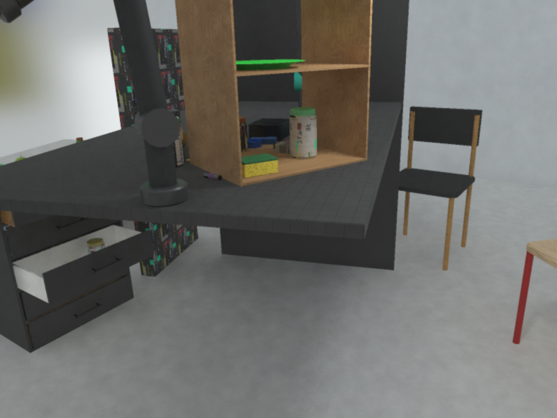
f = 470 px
[request] Straight-line distance, the point at column 539, row 334 to the jar at pixel column 303, row 132?
[reply] 1.57 meters.
[request] How far does the box at pixel column 269, row 128 sit from the sponge at pixel column 259, row 165?
[reply] 0.45 meters.
[request] Check: the box at pixel column 269, row 128 nearer than 3 meters to camera?
[reply] Yes.
[request] Does the camera see the point at column 539, row 334 at a greater distance than the point at column 292, row 166?
[reply] Yes.
